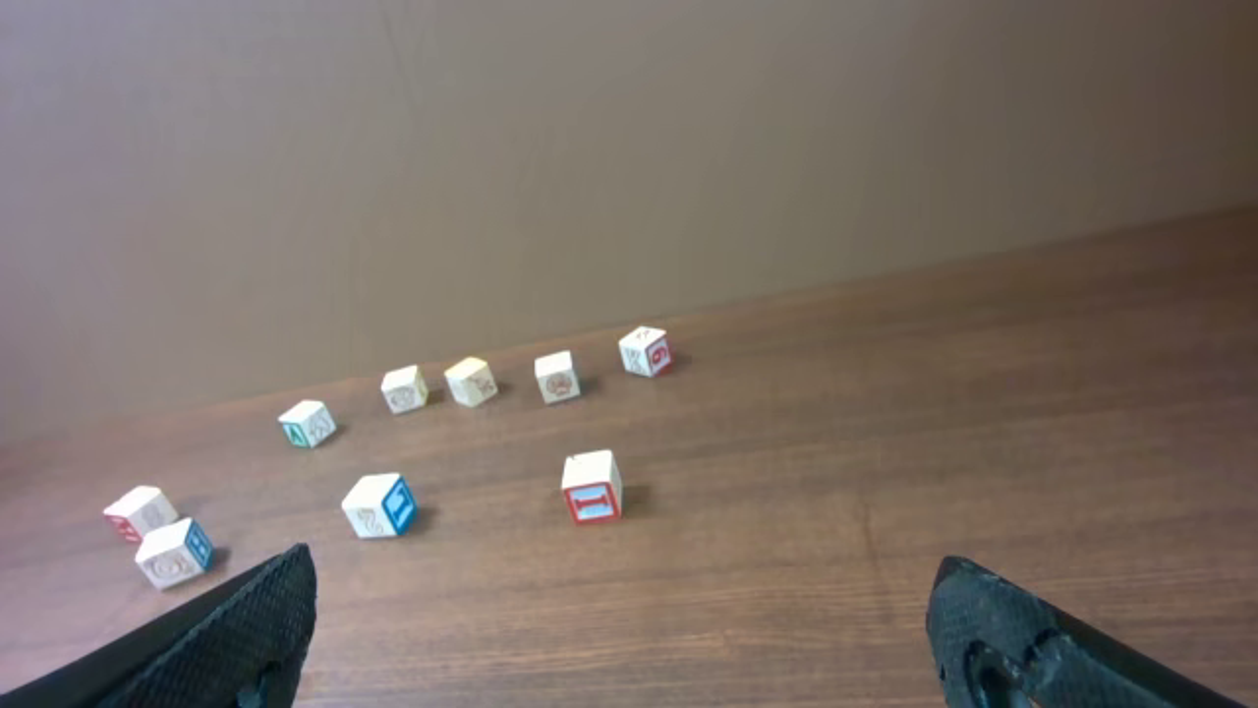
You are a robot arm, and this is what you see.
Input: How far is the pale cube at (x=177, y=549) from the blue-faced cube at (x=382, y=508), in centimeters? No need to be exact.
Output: It's about 15 cm.
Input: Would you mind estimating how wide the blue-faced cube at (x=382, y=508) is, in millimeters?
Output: Probably around 41 mm.
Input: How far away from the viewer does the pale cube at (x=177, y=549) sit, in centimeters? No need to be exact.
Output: Depth: 42 cm.
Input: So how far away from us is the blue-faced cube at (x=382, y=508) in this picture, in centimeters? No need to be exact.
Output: Depth: 41 cm.
